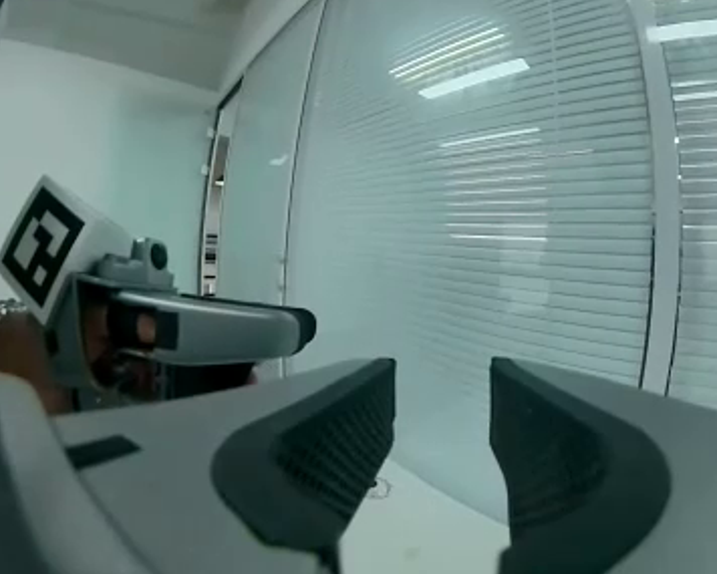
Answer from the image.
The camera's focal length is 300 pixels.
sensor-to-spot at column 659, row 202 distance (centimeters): 24.9
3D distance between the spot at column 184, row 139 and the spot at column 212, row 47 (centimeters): 101.6
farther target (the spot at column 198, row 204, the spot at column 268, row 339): spot at column 198, row 204
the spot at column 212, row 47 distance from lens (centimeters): 248.9
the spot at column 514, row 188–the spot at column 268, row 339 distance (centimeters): 47.8
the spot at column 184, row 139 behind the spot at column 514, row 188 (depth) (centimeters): 208.7
